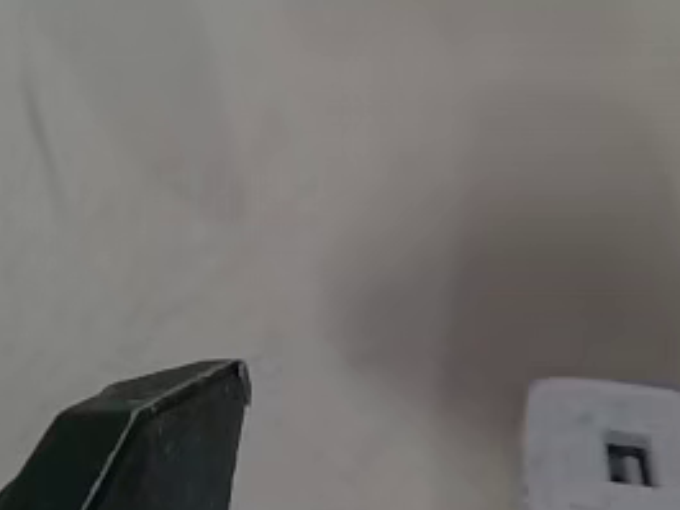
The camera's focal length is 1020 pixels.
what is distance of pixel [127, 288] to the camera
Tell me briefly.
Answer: Around 0.133 metres.
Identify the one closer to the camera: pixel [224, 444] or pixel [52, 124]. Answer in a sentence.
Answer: Pixel [224, 444] is closer.
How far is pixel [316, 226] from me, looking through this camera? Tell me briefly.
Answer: Close to 0.127 metres.
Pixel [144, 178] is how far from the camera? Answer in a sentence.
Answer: The depth is 0.130 metres.
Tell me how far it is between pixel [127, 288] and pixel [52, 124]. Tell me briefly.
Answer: approx 0.022 metres
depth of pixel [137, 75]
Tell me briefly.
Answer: Looks like 0.127 metres.
